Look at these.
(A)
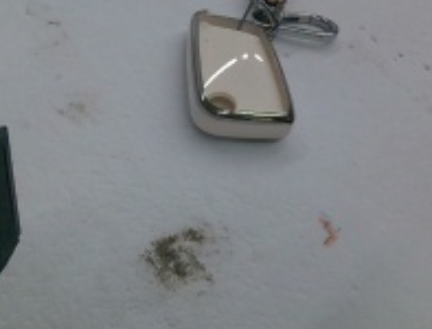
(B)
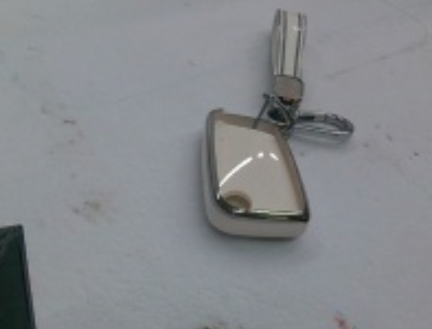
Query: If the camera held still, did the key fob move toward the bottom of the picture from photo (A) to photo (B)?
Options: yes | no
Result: yes
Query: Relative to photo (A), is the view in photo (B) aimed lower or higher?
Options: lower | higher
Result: higher
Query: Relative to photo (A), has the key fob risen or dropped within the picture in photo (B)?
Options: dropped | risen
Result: dropped
